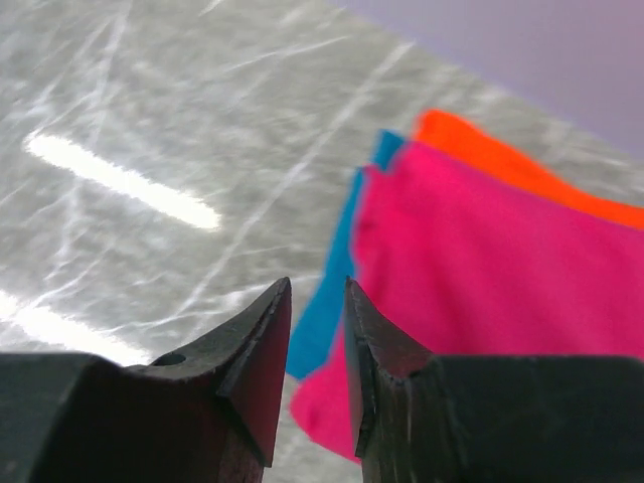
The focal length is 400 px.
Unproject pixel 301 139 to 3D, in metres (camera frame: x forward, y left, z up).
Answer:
(0.339, 0.024, 0.086)

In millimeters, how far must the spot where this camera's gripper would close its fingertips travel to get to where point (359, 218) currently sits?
130

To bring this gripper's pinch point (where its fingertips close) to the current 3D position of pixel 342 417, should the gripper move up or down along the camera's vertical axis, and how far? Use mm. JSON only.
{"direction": "down", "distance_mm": 92}

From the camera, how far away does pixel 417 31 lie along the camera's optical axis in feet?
1.14

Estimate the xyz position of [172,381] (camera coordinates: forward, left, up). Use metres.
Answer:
(0.044, 0.018, -0.016)

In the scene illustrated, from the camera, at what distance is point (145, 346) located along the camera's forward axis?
1.035 ft

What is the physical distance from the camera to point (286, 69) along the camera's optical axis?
0.34 m

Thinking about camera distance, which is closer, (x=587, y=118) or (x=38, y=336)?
(x=38, y=336)

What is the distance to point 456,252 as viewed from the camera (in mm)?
262

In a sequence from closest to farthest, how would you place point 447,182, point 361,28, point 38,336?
point 447,182 → point 38,336 → point 361,28

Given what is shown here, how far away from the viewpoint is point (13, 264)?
1.014ft

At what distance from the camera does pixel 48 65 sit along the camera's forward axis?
32.1 centimetres

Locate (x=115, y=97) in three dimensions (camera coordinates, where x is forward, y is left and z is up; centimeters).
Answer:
(32.5, 17.8, 11.8)

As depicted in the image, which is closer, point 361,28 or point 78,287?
point 78,287

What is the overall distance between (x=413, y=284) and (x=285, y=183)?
14.1cm

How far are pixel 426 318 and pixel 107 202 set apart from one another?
264mm

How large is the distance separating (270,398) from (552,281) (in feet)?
0.75

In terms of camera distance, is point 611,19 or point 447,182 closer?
point 447,182

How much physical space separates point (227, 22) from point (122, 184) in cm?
16.5

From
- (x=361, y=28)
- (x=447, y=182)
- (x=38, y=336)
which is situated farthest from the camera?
(x=361, y=28)

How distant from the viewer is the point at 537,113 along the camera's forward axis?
36.2cm

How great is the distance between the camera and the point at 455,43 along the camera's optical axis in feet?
1.13

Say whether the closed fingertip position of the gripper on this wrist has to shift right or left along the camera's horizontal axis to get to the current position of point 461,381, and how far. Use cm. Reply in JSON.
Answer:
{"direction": "right", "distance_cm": 1.6}

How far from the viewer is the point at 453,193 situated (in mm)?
266

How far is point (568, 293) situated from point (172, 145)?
319 mm

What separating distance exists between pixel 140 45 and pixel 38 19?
82 millimetres

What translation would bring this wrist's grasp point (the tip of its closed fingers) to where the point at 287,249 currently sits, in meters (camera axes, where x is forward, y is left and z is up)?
(0.183, 0.030, 0.011)
